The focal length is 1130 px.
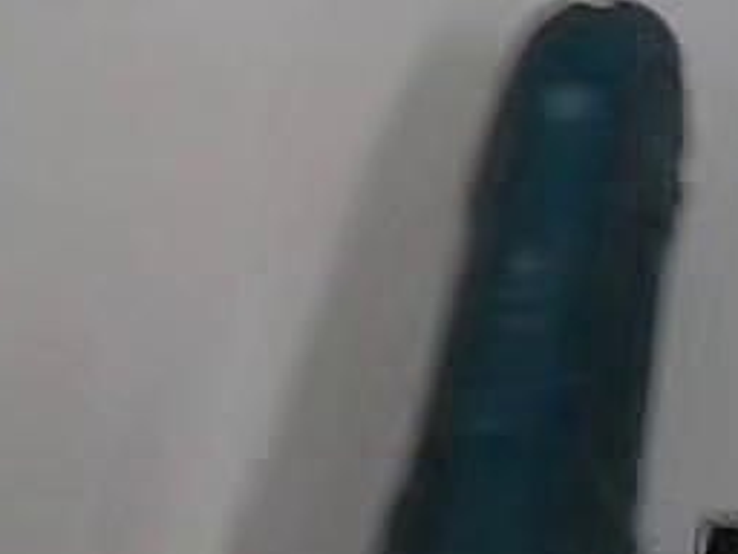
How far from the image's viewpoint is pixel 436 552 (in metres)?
0.140

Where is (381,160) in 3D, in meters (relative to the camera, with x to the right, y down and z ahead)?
(0.002, -0.023, 0.239)

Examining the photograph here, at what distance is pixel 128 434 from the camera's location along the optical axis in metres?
0.192

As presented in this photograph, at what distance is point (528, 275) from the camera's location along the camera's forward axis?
0.577 feet

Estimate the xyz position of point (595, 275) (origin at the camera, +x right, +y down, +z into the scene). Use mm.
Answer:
(34, 0, 177)

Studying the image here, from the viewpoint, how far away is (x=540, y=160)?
196 mm

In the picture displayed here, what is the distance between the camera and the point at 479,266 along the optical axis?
0.182 metres

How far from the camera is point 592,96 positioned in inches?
8.10

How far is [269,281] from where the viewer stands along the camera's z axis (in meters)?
0.217

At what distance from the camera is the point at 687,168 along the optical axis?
239 mm

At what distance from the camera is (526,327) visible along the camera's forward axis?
6.60 inches

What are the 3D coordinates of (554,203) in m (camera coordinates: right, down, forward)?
(0.029, -0.011, 0.187)
